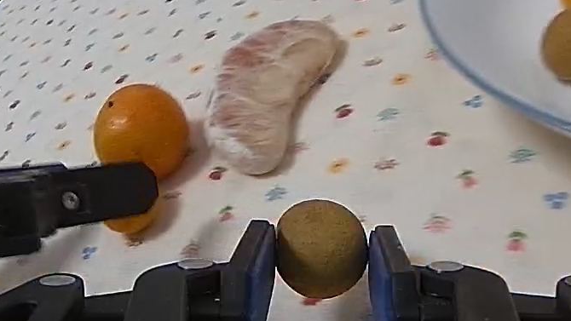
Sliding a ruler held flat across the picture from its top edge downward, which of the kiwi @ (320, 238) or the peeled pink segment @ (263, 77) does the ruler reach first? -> The peeled pink segment.
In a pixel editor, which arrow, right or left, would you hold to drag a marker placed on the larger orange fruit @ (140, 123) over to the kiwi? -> Right.
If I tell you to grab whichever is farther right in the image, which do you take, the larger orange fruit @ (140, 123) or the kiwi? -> The kiwi.
